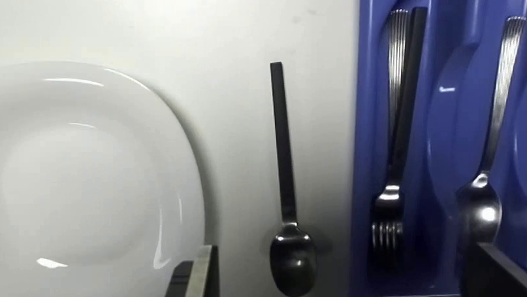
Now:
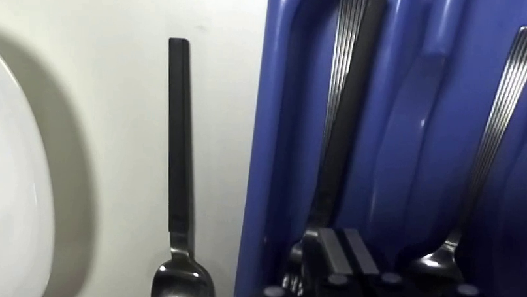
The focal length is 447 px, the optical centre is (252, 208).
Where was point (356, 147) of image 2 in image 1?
[413, 118]
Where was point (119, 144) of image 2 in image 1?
[233, 151]
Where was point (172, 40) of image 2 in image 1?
[272, 65]
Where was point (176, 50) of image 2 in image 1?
[276, 72]
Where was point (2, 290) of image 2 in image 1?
[152, 288]
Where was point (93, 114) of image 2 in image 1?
[210, 132]
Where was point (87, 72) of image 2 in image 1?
[203, 102]
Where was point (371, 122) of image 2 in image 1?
[421, 98]
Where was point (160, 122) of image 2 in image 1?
[264, 128]
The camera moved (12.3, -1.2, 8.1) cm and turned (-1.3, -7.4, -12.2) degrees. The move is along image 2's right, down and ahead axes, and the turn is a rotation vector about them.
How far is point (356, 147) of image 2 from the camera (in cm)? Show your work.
Same point in image 1: (413, 118)
Lens distortion: small
Without the rotation = (413, 118) rotated by (1.3, 7.4, 12.2) degrees = (500, 147)
Shift in x = 500 − 356 = 144 px
Pixels from centre = 500 − 252 = 248 px
Depth = (focal length × move right − pixels from centre × move ahead) / shift = (447 × 12.3 − 248 × 8.1) / 144 = (5498.1 − 2008.8) / 144 = 3489.3 / 144 = 24.2 cm
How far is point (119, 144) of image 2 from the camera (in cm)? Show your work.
Same point in image 1: (233, 151)
Lens distortion: small
Without the rotation = (233, 151) rotated by (1.3, 7.4, 12.2) degrees = (304, 144)
Shift in x = 304 − 119 = 185 px
Pixels from centre = 304 − 252 = 52 px
Depth = (focal length × move right − pixels from centre × move ahead) / shift = (447 × 12.3 − 52 × 8.1) / 185 = (5498.1 − 421.2) / 185 = 5076.9 / 185 = 27.4 cm
